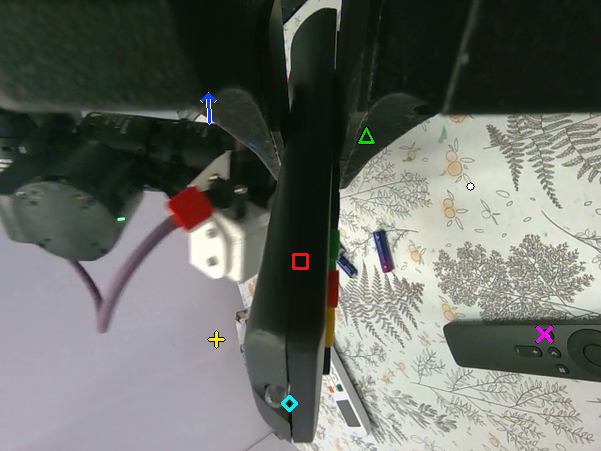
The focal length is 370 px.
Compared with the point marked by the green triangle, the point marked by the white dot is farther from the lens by 184mm.
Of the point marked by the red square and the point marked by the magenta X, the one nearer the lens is the point marked by the red square.
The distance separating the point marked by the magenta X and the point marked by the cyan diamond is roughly 243mm.
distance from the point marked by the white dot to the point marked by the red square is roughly 248mm
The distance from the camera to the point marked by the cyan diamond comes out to 68mm.
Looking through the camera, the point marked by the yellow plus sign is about 813mm away.
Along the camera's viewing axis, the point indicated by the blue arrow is 34mm out.
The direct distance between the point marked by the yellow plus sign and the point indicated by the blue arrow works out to 847mm.
